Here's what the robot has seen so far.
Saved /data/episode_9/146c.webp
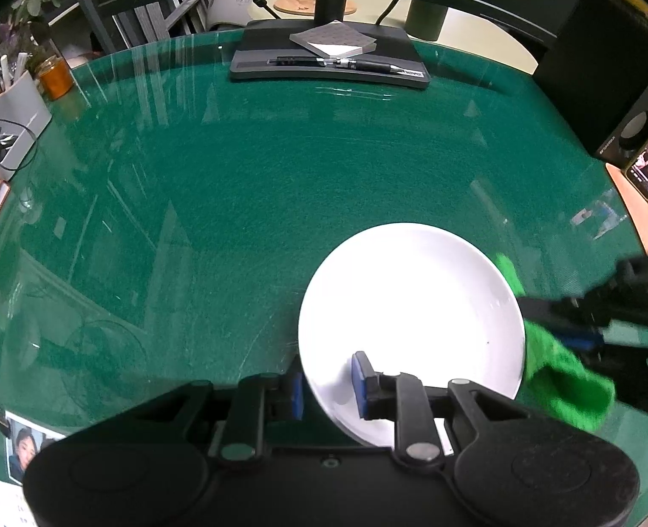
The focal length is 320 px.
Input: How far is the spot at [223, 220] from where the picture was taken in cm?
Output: ~20 cm
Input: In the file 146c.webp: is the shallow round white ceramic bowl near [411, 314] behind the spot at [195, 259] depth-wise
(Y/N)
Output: N
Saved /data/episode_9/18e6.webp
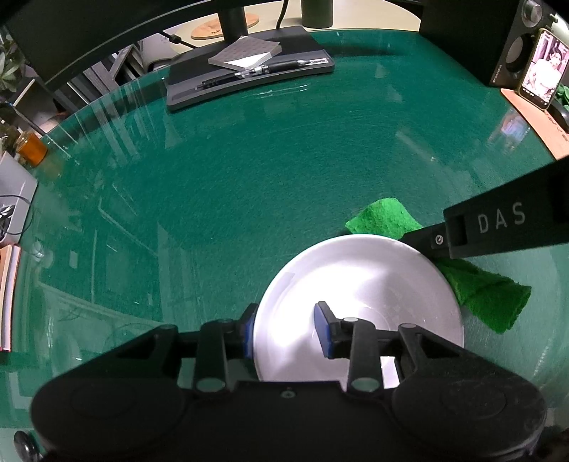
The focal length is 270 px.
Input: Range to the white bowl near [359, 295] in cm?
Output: ~14 cm
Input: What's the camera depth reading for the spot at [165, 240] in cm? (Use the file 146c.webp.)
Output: ~19 cm
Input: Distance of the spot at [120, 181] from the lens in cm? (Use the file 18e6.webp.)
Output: ~23 cm
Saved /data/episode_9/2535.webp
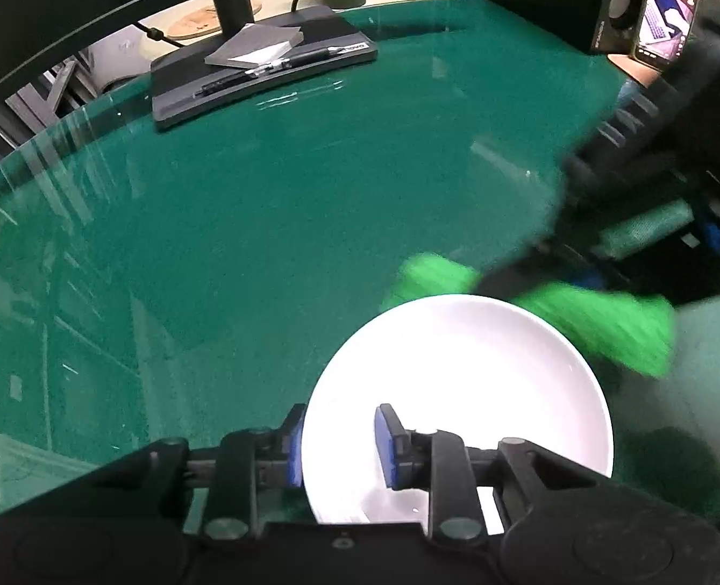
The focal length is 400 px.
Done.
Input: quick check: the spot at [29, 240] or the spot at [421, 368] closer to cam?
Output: the spot at [421, 368]
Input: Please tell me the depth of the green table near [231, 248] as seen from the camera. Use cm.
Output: ~22 cm
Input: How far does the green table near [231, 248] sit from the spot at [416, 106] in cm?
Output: ~18 cm
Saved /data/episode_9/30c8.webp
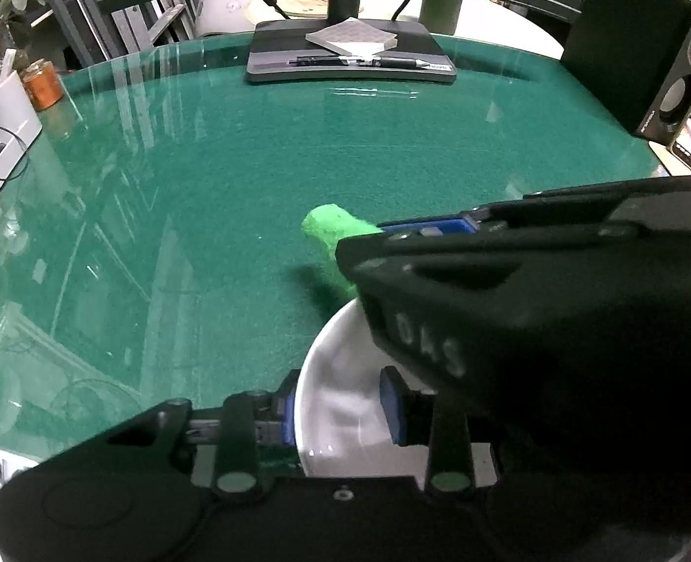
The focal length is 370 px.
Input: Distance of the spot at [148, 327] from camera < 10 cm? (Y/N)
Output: N
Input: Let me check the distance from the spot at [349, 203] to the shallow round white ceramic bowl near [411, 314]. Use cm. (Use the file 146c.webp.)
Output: ~9 cm
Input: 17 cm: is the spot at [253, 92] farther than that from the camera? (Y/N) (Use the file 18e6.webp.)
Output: Y
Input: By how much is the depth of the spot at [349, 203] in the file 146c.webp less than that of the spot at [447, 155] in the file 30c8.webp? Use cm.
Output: 5 cm
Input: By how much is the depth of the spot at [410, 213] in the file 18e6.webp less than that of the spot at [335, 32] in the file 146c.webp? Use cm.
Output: 10 cm
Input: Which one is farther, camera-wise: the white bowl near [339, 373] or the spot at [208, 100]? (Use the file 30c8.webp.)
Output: the spot at [208, 100]
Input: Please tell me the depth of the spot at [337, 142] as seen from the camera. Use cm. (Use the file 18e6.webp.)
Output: ~22 cm
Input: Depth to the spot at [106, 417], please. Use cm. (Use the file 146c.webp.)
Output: ~14 cm
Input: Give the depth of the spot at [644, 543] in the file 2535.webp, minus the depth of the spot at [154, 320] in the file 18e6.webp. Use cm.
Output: -13 cm
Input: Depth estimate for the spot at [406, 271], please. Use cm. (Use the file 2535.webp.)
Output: ~20 cm
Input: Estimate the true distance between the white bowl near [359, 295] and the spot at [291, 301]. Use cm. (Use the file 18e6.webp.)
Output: ~4 cm
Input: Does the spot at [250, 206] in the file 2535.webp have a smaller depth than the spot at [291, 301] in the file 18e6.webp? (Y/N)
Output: N
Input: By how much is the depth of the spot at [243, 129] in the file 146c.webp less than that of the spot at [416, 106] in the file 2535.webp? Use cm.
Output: 4 cm
